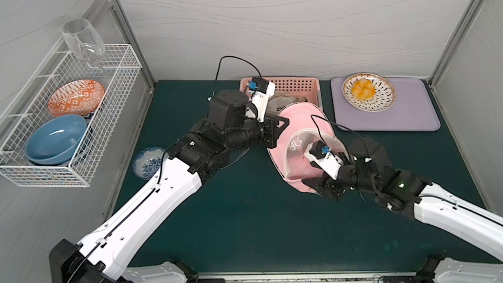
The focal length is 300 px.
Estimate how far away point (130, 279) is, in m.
0.484
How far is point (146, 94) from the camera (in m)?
1.246
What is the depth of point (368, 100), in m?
1.161
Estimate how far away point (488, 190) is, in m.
0.967
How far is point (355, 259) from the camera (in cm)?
81.5
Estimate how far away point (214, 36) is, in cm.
108.0
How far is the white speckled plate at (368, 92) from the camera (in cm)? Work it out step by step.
Physical span ≈ 20.1 cm
Edges: (342, 92), (395, 92)
Apparent span = 395 − 342 = 53 px
Distance from the camera = focal length × physical span ÷ apparent span = 300 × 20.1 ÷ 53 = 113.8 cm
